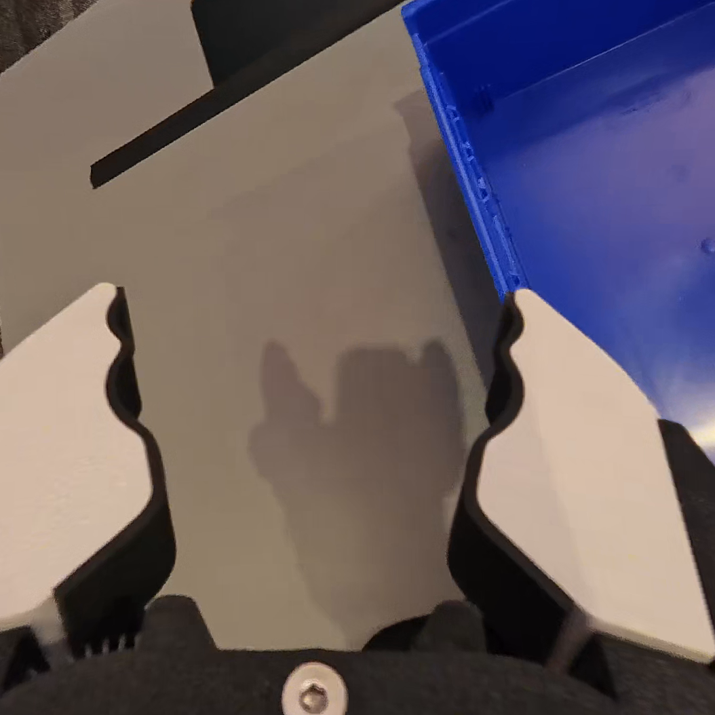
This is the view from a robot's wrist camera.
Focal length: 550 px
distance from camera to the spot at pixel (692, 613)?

Around 6.6 centimetres.

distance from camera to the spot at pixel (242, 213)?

Around 39.9 centimetres.

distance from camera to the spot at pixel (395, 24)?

Around 37.0 centimetres.

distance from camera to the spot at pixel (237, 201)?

Around 40.1 centimetres.

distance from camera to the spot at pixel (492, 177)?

Around 34.1 centimetres.

